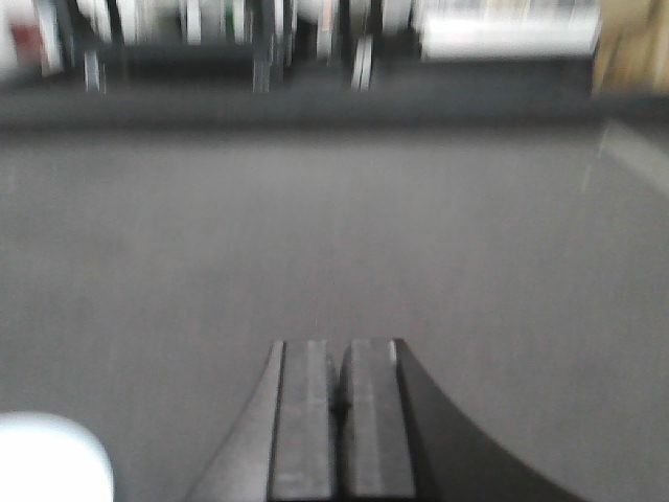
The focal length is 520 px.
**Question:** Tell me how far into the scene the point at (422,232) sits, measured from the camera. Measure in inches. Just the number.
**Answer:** 25.1

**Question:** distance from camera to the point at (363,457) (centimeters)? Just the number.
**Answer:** 8.2

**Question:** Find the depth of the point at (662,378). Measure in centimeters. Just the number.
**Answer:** 41.4

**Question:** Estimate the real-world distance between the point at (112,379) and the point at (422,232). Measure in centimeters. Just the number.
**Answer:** 37.8

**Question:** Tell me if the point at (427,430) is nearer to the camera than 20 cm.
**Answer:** Yes.

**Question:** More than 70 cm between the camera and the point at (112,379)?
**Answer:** No.

